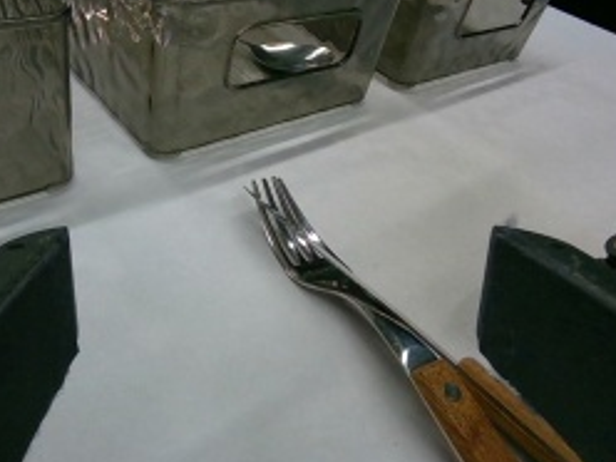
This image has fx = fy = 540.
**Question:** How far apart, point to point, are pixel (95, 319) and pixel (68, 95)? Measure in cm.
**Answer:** 8.6 cm

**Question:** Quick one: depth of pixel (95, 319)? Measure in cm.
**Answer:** 17.8 cm

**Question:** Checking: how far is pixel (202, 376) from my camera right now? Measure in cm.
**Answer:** 17.3 cm

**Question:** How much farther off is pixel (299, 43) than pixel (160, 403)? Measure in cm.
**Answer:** 19.7 cm

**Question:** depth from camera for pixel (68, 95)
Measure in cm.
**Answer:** 19.5 cm

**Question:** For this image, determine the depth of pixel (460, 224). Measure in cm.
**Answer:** 26.8 cm

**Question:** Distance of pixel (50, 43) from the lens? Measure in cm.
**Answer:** 17.5 cm

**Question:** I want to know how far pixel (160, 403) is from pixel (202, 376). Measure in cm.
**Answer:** 1.6 cm

